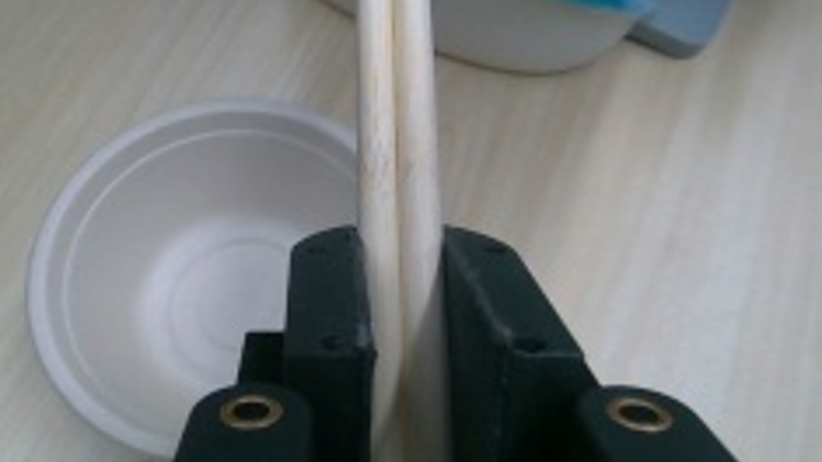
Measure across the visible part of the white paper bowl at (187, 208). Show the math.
Actual size ≈ 12.6 cm
Edges: (74, 406), (276, 103)
Size in pixels = √((276 - 74)² + (406 - 103)²) = 364 px
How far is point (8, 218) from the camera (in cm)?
31.9
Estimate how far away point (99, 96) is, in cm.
34.5
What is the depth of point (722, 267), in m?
0.294
